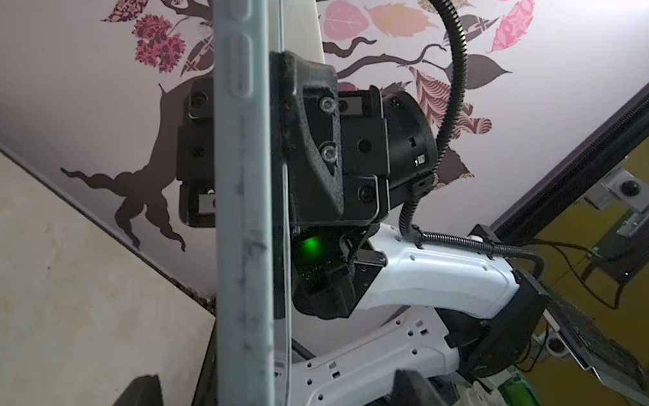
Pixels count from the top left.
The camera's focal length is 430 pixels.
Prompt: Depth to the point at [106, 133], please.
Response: Roughly 69.2cm.

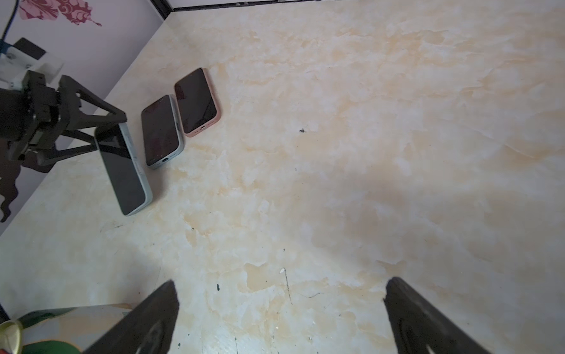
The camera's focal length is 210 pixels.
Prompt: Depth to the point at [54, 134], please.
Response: Roughly 26.2cm.

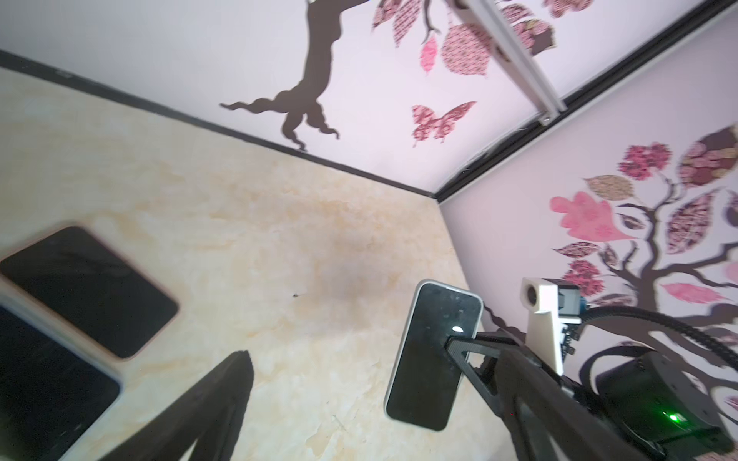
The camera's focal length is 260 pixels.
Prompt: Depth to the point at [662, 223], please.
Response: Roughly 57.7cm.

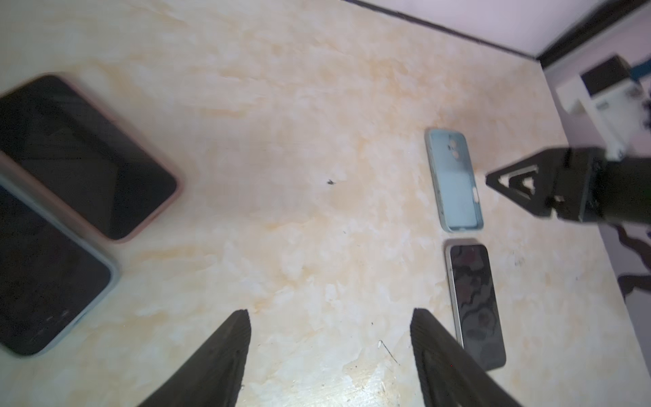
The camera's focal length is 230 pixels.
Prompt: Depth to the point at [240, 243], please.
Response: Roughly 23.2cm.

